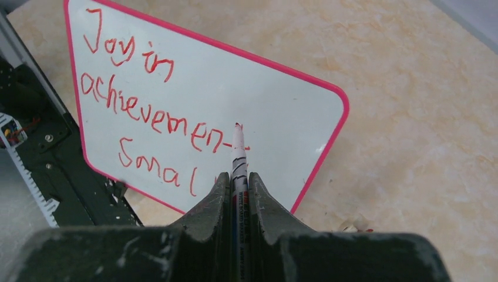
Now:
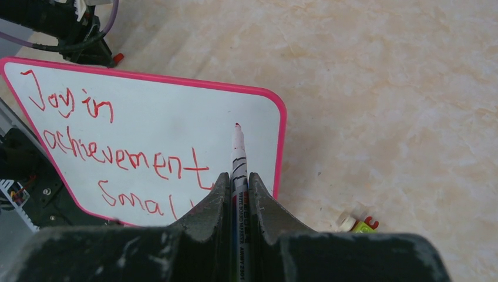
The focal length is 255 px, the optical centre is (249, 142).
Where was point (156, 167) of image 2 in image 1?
[194, 136]
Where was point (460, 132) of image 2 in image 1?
[460, 172]
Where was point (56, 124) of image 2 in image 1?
[101, 70]
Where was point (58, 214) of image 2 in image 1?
[55, 163]
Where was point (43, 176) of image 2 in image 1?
[47, 121]
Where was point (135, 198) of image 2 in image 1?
[155, 163]
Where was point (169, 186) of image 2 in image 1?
[199, 158]
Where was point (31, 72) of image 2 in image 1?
[99, 11]
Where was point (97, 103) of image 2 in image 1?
[159, 59]
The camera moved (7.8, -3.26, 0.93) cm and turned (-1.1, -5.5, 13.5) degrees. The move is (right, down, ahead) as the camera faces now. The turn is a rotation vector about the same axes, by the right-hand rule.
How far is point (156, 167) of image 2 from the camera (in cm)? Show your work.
Same point in image 1: (194, 136)
Lens distortion: small
With the camera's turn undone = (194, 136) rotated by (1.1, 5.5, -13.5) degrees = (218, 141)
Parallax in x = 218 - 156 = 62 px
Pixels from centre = 218 - 249 = -31 px
Depth = (focal length * move right - pixels from centre * move ahead) / parallax = (255 * 7.8 - (-31) * 0.93) / 62 = (1989 - (-28.83)) / 62 = 2017.83 / 62 = 32.5 cm
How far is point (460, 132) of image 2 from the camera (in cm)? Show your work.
Same point in image 1: (460, 172)
Lens distortion: small
With the camera's turn undone = (460, 172) rotated by (1.1, 5.5, -13.5) degrees = (505, 112)
Parallax in x = 505 - 460 = 45 px
Pixels from centre = 505 - 249 = 256 px
Depth = (focal length * move right - pixels from centre * move ahead) / parallax = (255 * 7.8 - 256 * 0.93) / 45 = (1989 - 238.08) / 45 = 1750.92 / 45 = 38.9 cm
